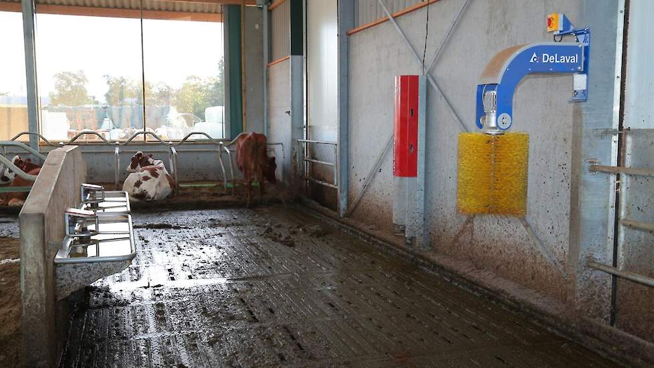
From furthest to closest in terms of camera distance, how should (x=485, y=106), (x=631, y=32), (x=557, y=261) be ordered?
1. (x=557, y=261)
2. (x=631, y=32)
3. (x=485, y=106)

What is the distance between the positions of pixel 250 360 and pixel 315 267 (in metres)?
2.33

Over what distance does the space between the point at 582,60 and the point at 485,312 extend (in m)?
1.89

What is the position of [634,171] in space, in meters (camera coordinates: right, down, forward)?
(1.78, -0.07, 3.54)

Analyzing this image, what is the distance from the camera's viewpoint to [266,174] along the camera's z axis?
11.5m

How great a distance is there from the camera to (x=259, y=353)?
12.1ft

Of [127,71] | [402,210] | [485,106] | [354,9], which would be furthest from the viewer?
[127,71]

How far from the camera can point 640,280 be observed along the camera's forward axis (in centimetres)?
343

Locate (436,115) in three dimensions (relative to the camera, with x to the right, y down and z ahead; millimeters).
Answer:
(1116, -700, 6223)

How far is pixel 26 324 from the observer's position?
10.1 feet

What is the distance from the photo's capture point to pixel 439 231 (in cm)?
618

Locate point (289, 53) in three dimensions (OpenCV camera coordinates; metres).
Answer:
(-0.69, -2.42, 11.36)

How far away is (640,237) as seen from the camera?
3730mm

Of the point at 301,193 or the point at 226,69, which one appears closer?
the point at 301,193

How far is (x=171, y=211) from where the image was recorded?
979cm

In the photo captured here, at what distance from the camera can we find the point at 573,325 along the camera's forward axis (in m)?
3.91

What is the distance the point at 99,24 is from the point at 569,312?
40.0ft

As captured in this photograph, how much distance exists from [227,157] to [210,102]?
4.64 feet

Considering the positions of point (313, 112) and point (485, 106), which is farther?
point (313, 112)

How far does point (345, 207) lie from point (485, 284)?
3.85 meters

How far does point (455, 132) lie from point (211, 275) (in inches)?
105

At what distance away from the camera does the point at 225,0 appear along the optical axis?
13789 mm

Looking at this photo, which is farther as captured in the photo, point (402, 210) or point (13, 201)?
point (13, 201)
